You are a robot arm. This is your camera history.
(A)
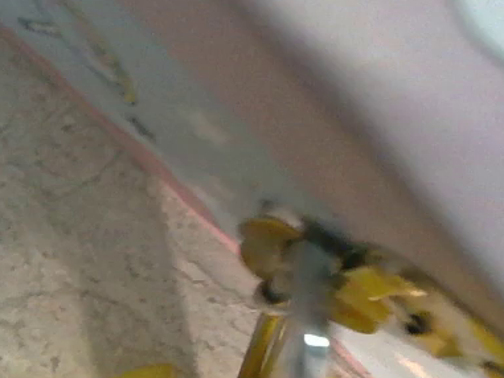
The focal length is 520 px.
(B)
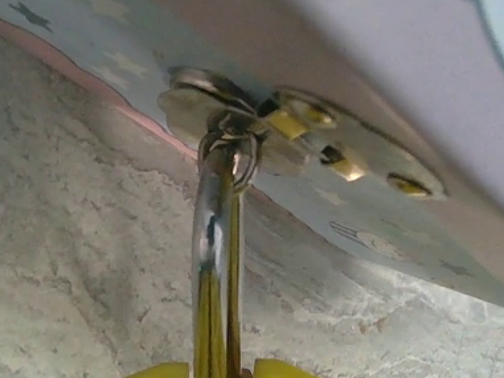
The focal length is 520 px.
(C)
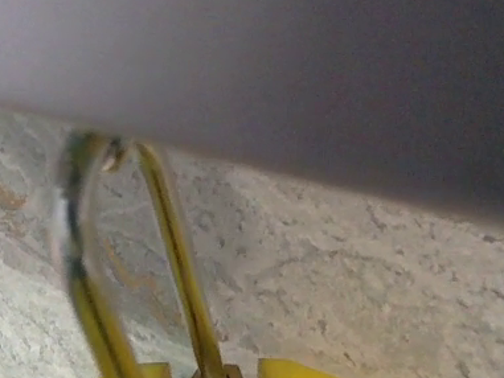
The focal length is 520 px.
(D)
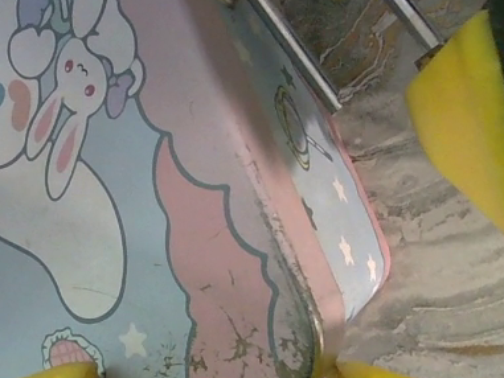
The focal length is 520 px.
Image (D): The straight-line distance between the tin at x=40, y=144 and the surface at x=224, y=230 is 4cm.
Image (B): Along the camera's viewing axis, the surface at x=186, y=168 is 11cm out.
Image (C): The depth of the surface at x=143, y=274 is 11cm.
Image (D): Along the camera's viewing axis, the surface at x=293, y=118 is 10cm out.
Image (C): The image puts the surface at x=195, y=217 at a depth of 10cm.
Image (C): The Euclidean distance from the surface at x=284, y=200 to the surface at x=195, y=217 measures 2cm.
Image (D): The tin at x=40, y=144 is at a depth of 9cm.
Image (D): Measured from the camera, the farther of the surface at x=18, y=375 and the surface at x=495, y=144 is the surface at x=18, y=375.
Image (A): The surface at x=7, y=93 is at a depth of 9cm.
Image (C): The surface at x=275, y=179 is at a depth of 10cm.
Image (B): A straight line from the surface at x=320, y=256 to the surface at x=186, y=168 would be 5cm long.
